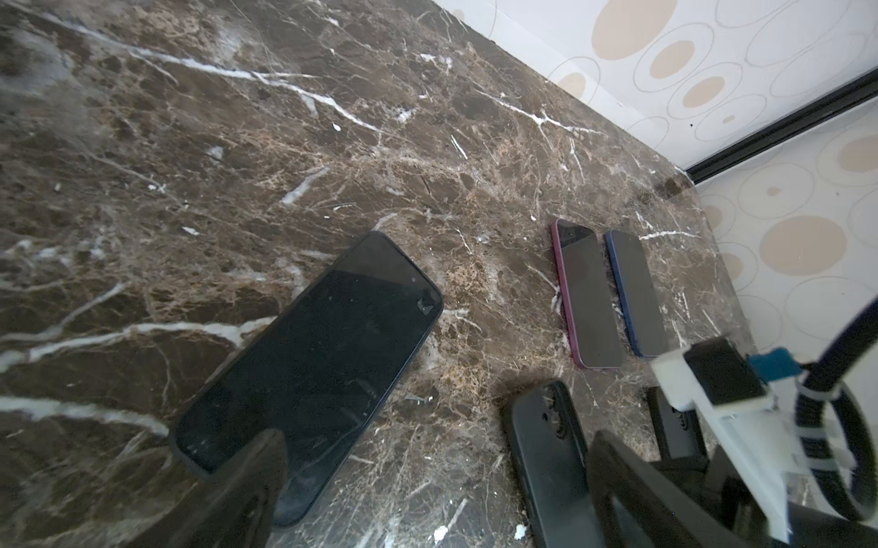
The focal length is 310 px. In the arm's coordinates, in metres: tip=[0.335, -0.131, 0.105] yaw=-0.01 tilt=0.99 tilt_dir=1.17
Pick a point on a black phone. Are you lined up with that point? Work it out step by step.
Black phone: at (309, 370)
Spot straight below the gripper: (349, 439)
Gap right in the image ≈ -0.025 m
Gap up in the image ≈ 0.032 m
Image right, in the arm's axes = (cos(yaw), sin(yaw)) = (cos(-0.01), sin(-0.01)) = (1.000, -0.010)
Image up, in the arm's axes = (-sin(yaw), cos(yaw)) = (0.010, 1.000)
Move = gap right * image right + gap up * image up = -0.025 * (1.000, -0.010) + 0.032 * (0.010, 1.000) = (-0.025, 0.032) m
Goal = tip + move = (0.335, -0.131) + (-0.025, 0.032) = (0.310, -0.099) m
Length of the move = sqrt((-0.025)^2 + 0.032^2) = 0.041 m
Lined up (within 0.02 m)? 0.041 >= 0.02, so no
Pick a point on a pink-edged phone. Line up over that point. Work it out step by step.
Pink-edged phone: at (586, 293)
Spot straight below the gripper: (349, 439)
Gap right in the image ≈ 0.232 m
Gap up in the image ≈ 0.117 m
Image right, in the arm's axes = (cos(yaw), sin(yaw)) = (cos(-0.01), sin(-0.01)) = (1.000, -0.010)
Image up, in the arm's axes = (-sin(yaw), cos(yaw)) = (0.010, 1.000)
Move = gap right * image right + gap up * image up = 0.232 * (1.000, -0.010) + 0.117 * (0.010, 1.000) = (0.233, 0.115) m
Goal = tip + move = (0.335, -0.131) + (0.233, 0.115) = (0.568, -0.016) m
Length of the move = sqrt(0.233^2 + 0.115^2) = 0.260 m
Lined up to begin with (within 0.02 m)? 0.260 >= 0.02, so no
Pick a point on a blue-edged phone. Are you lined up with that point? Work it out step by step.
Blue-edged phone: at (634, 293)
Spot straight below the gripper: (349, 439)
Gap right in the image ≈ 0.330 m
Gap up in the image ≈ 0.135 m
Image right, in the arm's axes = (cos(yaw), sin(yaw)) = (cos(-0.01), sin(-0.01)) = (1.000, -0.010)
Image up, in the arm's axes = (-sin(yaw), cos(yaw)) = (0.010, 1.000)
Move = gap right * image right + gap up * image up = 0.330 * (1.000, -0.010) + 0.135 * (0.010, 1.000) = (0.331, 0.132) m
Goal = tip + move = (0.335, -0.131) + (0.331, 0.132) = (0.666, 0.001) m
Length of the move = sqrt(0.331^2 + 0.132^2) = 0.356 m
Lined up (within 0.02 m)? 0.356 >= 0.02, so no
